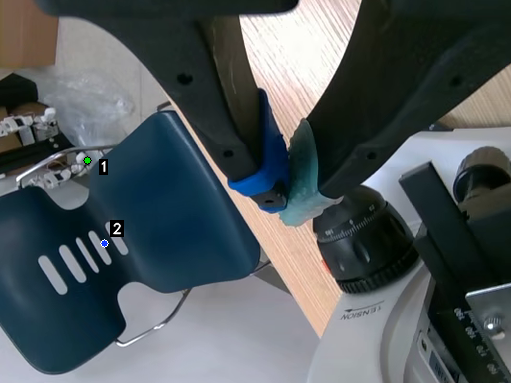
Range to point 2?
~109.6cm
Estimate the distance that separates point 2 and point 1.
~66.4cm
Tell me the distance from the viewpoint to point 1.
~162.4cm
